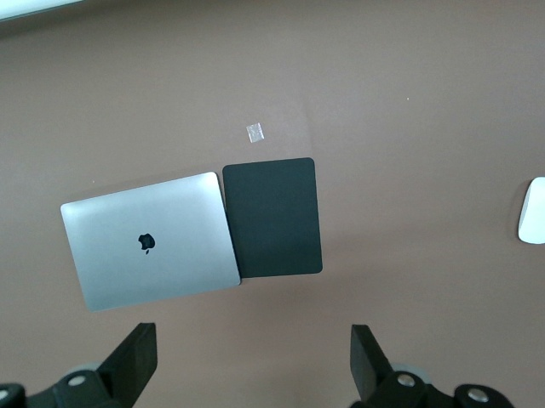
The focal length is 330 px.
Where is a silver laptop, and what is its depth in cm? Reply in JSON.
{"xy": [150, 242], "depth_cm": 59.4}
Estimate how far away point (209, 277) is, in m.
0.593
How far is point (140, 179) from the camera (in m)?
0.596
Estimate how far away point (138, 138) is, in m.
0.589
